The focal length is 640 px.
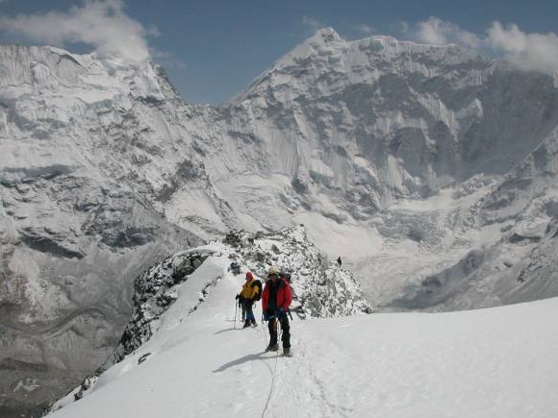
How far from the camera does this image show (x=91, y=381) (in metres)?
50.2

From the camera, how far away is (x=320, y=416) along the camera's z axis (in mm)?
17084

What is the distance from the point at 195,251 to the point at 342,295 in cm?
2198

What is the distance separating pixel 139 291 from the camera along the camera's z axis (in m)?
64.0

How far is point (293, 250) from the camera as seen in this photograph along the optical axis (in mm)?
70399

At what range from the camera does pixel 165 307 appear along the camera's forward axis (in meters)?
57.4

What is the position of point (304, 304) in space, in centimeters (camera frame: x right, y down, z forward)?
(230, 862, 5782)

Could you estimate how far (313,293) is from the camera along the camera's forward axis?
63095mm

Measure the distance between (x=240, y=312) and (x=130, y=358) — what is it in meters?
8.24

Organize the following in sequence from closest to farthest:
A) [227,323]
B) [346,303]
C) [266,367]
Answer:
[266,367]
[227,323]
[346,303]

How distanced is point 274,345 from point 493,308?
34.9 feet

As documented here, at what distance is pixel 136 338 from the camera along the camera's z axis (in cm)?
5678

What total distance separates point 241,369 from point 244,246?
42.5 m

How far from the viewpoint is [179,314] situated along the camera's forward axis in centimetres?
5242

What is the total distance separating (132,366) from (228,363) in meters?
16.5

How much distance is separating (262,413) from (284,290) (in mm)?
7909

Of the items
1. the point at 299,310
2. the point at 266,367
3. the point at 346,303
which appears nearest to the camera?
the point at 266,367

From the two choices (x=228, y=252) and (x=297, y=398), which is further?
(x=228, y=252)

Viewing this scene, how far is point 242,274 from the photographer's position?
183 ft

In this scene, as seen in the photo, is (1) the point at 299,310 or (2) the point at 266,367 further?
(1) the point at 299,310

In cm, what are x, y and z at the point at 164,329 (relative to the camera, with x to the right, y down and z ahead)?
(-912, 964, 5066)

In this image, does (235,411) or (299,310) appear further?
(299,310)

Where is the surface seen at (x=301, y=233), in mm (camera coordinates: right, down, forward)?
(2727, 3043, 77395)
